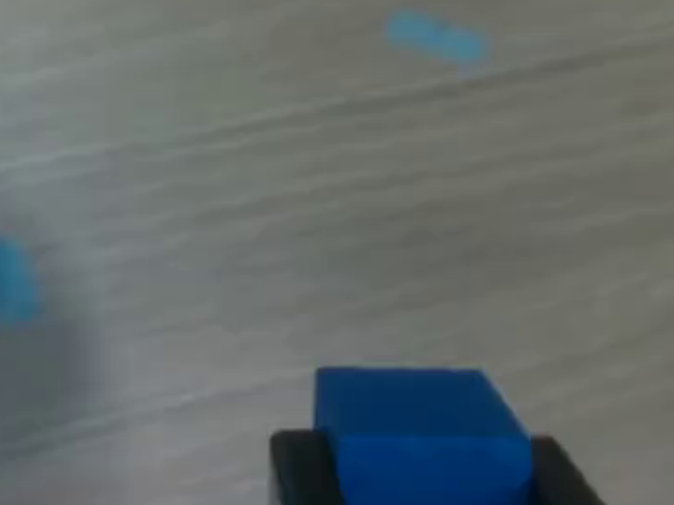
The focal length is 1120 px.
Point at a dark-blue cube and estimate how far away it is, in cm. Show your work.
Location: (432, 448)
Edges: (335, 459), (531, 459)
Size in pixels = 531 - 335 = 196 px
Physical size ≈ 2.4 cm
Distance = focal length × physical size / size in pixels = 1120 × 2.4 / 196 = 13.7 cm
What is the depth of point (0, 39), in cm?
27.6
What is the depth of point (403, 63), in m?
0.27
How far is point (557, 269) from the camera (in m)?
0.28
